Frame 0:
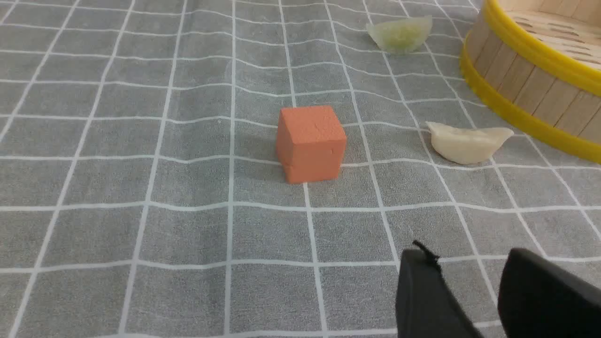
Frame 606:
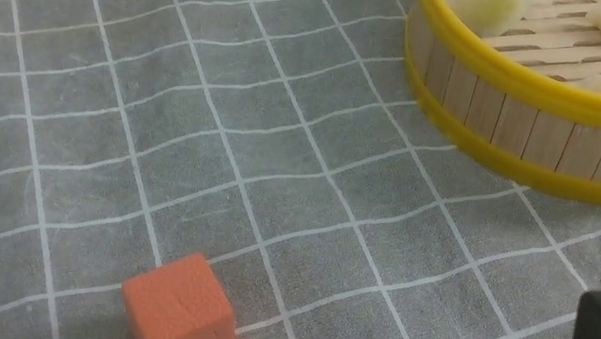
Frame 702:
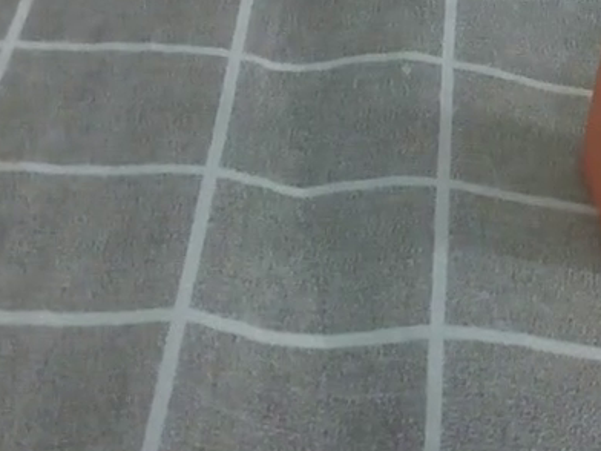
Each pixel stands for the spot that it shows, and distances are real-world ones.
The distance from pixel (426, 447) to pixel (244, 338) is 41 millimeters.
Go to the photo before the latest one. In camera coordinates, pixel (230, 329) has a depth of 319 millimeters.
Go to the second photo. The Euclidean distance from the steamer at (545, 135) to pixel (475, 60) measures 51 millimeters.
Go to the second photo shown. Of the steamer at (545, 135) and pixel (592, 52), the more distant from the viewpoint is pixel (592, 52).
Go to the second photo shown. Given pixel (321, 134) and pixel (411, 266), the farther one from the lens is pixel (321, 134).
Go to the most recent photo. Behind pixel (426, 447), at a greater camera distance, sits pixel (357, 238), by 37 millimeters.
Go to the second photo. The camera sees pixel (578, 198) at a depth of 409 millimeters.
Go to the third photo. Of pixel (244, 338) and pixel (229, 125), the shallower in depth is pixel (244, 338).
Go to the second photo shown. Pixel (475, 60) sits 389 millimeters from the camera.
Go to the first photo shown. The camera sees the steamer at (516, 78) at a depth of 344 millimeters.
